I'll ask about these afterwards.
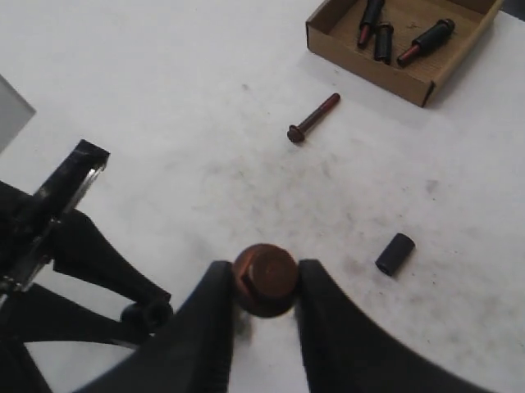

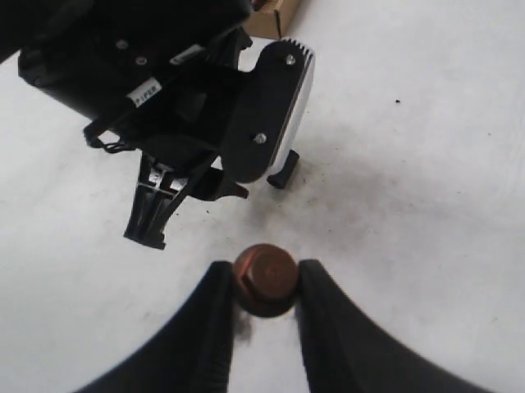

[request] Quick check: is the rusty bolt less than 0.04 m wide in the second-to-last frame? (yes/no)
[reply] yes
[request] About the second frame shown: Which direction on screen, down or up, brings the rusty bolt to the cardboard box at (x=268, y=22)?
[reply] up
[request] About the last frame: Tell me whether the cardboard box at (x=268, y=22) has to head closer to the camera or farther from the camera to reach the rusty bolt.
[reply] closer
